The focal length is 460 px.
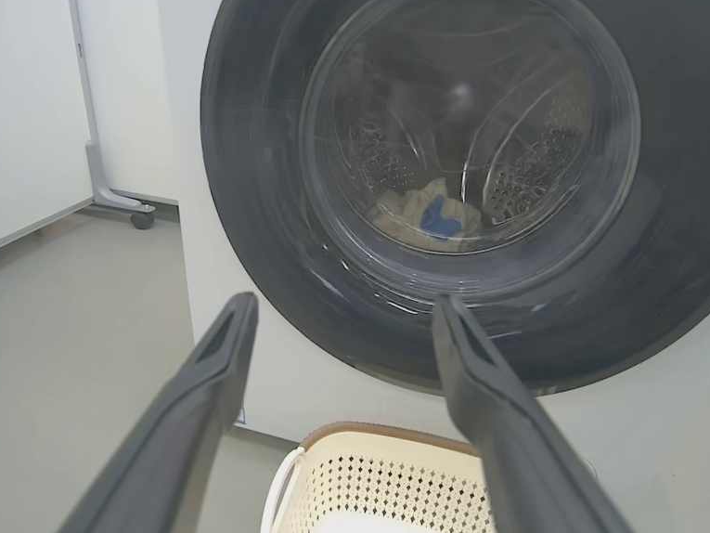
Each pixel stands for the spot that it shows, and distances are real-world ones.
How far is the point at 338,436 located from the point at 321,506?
4.00 inches

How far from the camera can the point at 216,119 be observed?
1.373 ft

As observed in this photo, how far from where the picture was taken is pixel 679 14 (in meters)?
0.309

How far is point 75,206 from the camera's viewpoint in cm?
134.5

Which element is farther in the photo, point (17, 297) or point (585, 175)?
point (17, 297)

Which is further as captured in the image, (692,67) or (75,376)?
(75,376)

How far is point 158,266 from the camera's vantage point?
115.9 cm

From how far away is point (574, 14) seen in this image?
34.7 cm

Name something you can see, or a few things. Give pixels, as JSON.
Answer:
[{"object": "clothes", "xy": [432, 212]}]

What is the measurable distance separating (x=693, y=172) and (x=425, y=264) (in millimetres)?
264

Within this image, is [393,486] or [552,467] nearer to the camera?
[552,467]

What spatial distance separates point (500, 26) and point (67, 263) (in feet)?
3.859

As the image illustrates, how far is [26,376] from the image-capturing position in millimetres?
792

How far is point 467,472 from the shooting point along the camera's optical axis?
0.547m

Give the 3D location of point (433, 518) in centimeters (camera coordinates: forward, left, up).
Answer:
(58.2, -9.8, -31.5)

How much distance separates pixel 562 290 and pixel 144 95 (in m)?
1.271

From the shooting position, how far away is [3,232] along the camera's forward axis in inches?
43.38

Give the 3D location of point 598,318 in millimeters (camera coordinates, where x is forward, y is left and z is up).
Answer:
(425, -225, -48)
